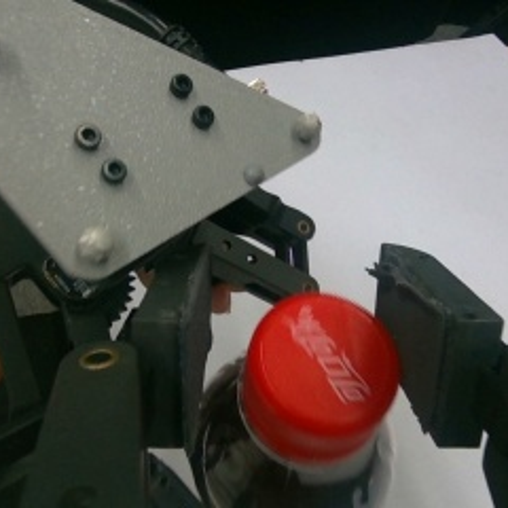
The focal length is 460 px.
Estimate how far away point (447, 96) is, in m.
0.468
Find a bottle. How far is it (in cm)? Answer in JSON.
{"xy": [293, 443], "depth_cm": 8.5}
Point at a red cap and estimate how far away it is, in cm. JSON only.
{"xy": [320, 375], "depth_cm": 7.8}
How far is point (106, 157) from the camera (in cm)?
6.8
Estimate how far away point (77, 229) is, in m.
0.066
